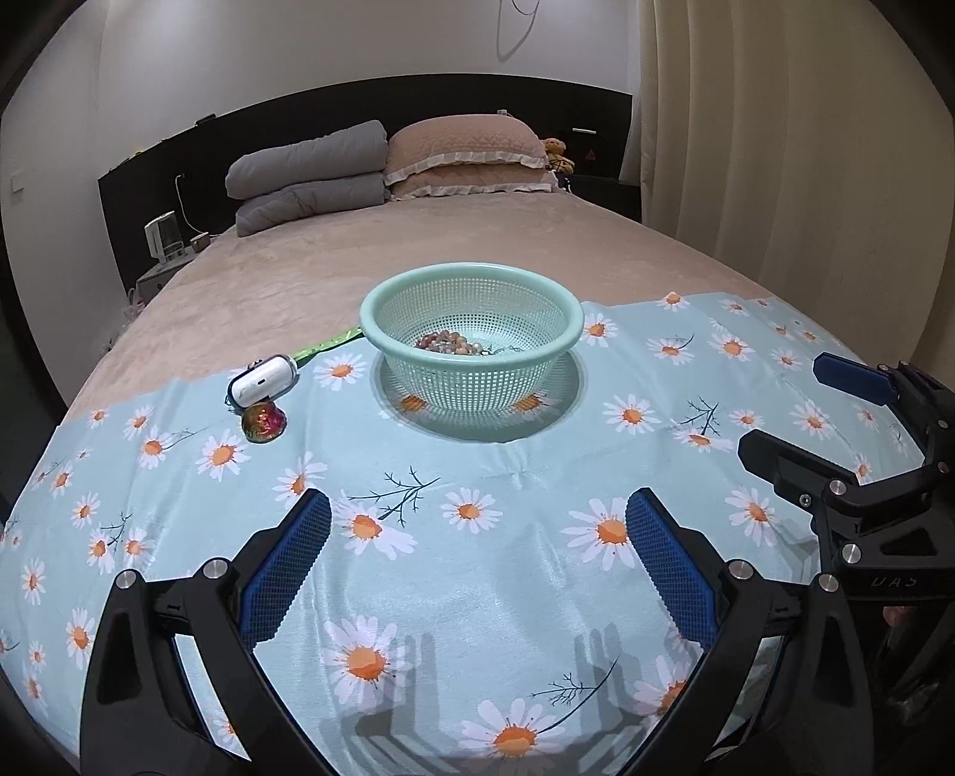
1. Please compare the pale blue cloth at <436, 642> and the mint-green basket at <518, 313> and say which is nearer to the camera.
Between the mint-green basket at <518, 313> and the pale blue cloth at <436, 642>, the nearer to the camera turns out to be the pale blue cloth.
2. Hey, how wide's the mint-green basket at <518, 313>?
The true width of the mint-green basket at <518, 313> is 17.3 centimeters.
